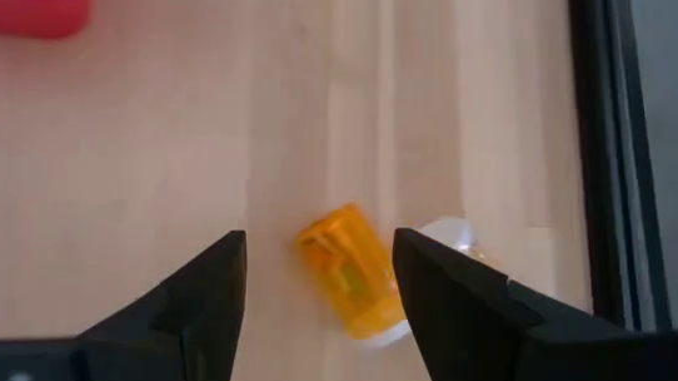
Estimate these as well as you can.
TCP lateral offset to the black frame rail at (x=601, y=147) (millimeters): 212 right
